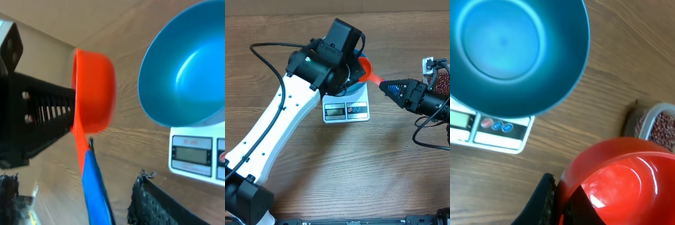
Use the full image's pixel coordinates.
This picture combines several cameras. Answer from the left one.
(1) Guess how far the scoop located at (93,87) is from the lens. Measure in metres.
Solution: around 0.131 metres
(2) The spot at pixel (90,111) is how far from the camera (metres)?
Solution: around 0.132 metres
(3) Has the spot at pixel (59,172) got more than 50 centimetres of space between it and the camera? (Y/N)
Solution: Y
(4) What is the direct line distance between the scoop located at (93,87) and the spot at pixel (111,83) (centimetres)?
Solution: around 1.3 centimetres
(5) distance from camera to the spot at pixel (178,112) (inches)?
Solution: around 13.2 inches
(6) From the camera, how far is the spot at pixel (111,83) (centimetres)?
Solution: around 13.7 centimetres
